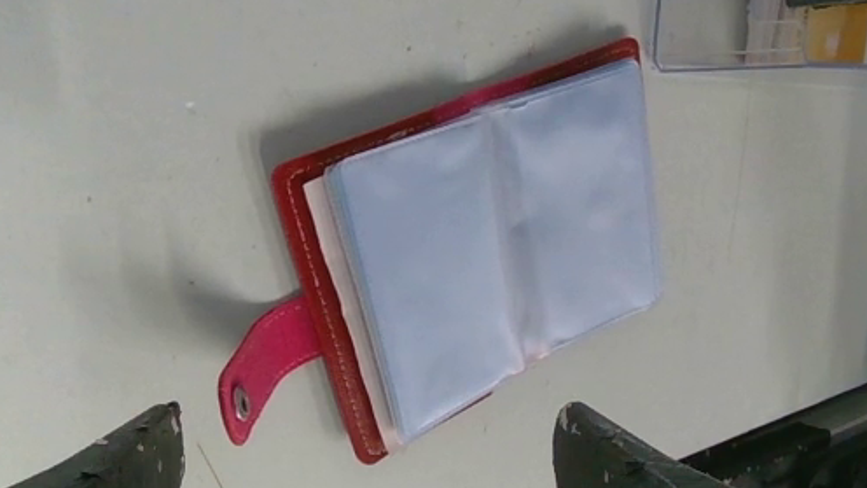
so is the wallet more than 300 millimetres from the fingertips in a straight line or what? no
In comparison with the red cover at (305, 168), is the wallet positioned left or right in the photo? right
